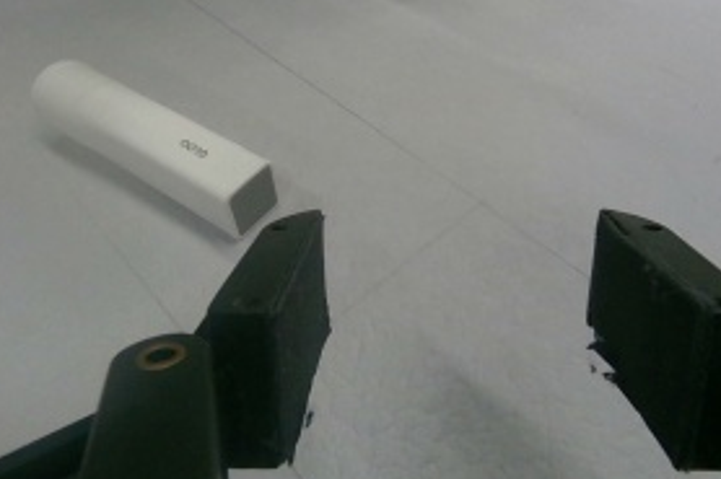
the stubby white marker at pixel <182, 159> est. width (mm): 22
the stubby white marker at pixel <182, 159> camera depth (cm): 16.2
